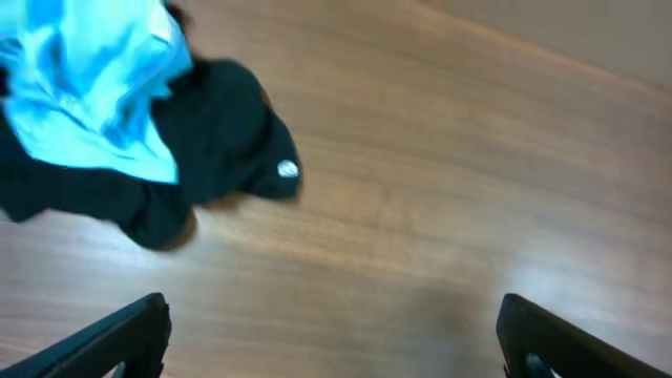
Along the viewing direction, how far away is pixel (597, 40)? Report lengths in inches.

18.9 in.

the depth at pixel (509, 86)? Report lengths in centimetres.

47.5 cm.

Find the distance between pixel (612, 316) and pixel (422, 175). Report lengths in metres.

0.299 m.

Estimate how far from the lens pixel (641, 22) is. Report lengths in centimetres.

44.1 cm.

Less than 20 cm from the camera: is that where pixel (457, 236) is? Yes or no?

No.

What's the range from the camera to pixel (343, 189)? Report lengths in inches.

15.4 in.

